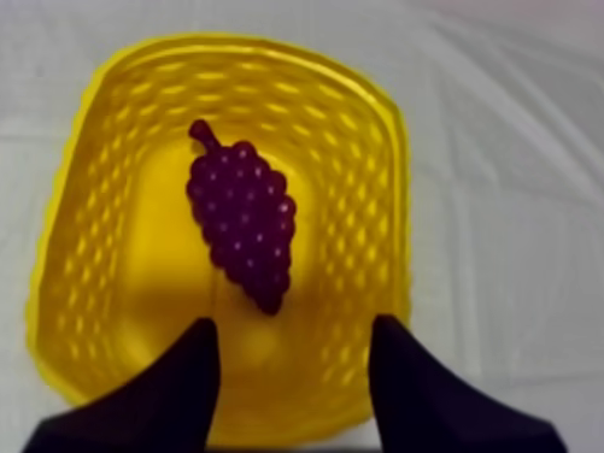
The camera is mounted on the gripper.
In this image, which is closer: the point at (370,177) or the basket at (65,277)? That's the basket at (65,277).
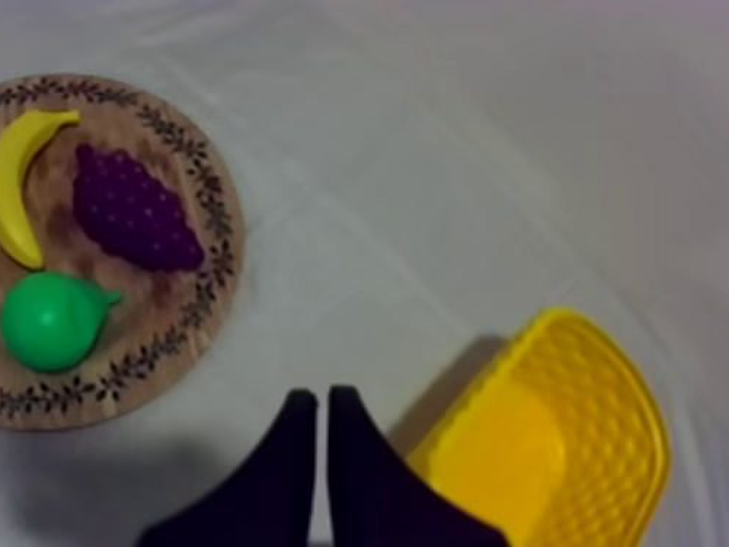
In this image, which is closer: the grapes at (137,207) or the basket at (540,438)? That's the grapes.
